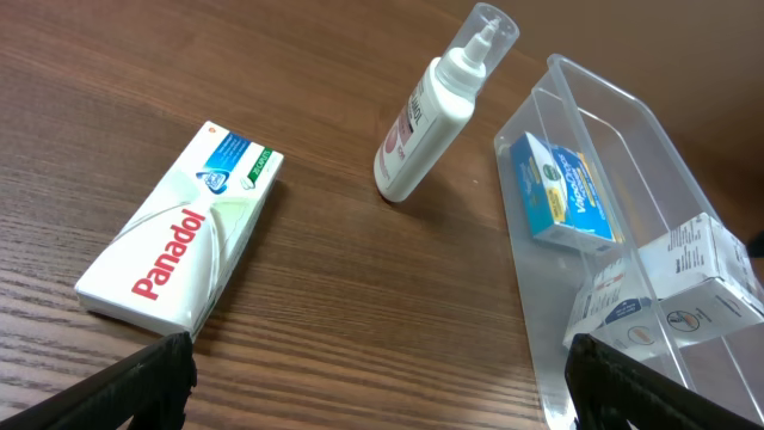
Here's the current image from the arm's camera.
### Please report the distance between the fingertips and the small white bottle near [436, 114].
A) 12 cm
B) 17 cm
B

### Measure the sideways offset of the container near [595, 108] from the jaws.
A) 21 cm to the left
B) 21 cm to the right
B

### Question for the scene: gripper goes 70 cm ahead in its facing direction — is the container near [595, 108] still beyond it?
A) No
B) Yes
A

